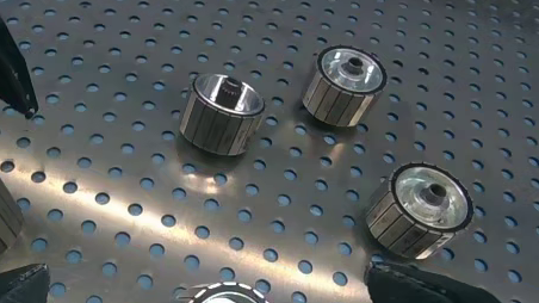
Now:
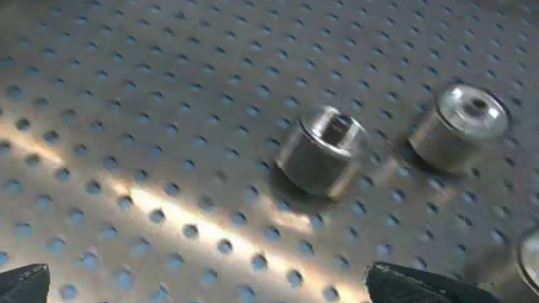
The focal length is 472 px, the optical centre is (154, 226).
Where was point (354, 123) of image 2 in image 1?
[246, 86]
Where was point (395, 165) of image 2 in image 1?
[291, 125]
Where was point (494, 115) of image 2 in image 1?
[371, 71]
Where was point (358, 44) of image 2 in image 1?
[255, 20]
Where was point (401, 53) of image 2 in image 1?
[294, 26]
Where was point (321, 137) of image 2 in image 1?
[214, 100]
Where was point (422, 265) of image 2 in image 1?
[319, 210]
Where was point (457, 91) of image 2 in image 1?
[337, 53]
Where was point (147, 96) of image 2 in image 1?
[56, 79]
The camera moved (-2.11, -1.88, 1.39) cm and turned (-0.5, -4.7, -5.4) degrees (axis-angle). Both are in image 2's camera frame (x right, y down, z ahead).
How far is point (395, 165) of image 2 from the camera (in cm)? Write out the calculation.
In image 1: (291, 125)
Lens distortion: small
With the camera's turn undone = (291, 125) rotated by (0.5, 4.7, 5.4) degrees = (344, 133)
Shift in x = 344 − 395 = -51 px
Pixels from centre = 344 − 154 = 190 px
Depth = (focal length × move right − pixels from centre × move ahead) / shift = (472 × (-2.11) − 190 × 1.39) / (-51) = (-995.92 − 264.1) / (-51) = -1260.02 / (-51) = 24.7 cm
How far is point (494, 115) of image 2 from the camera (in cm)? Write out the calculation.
In image 1: (371, 71)
Lens distortion: too large to triangulate
Estimated depth ≈ 22.5 cm
